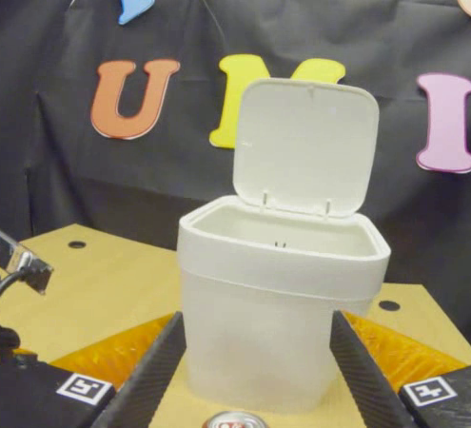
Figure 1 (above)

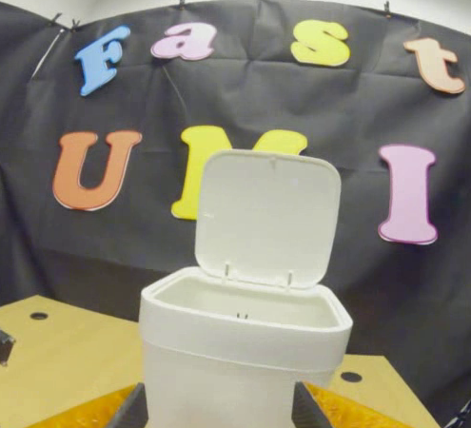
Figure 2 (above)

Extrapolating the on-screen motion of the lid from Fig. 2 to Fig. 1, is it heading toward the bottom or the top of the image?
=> the top
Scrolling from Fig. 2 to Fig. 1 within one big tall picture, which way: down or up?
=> down
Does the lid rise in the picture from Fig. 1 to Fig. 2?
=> no
